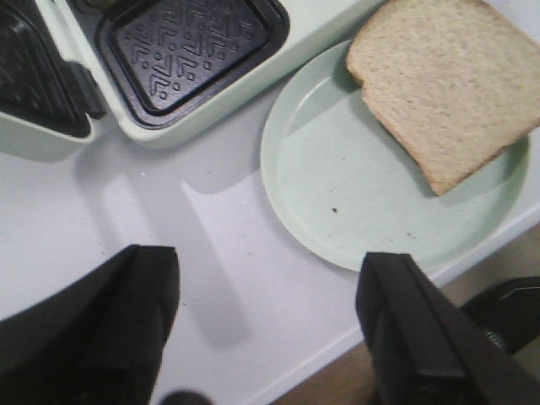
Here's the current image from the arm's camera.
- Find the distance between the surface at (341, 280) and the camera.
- 0.305 meters
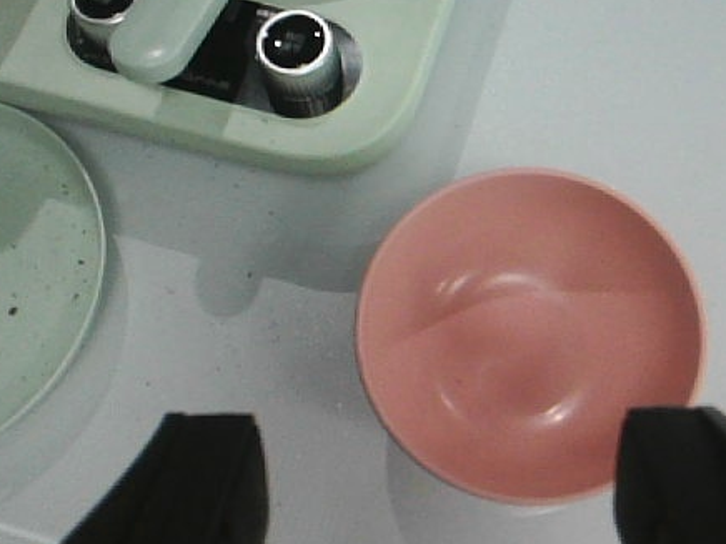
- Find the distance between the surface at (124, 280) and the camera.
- 0.400 meters
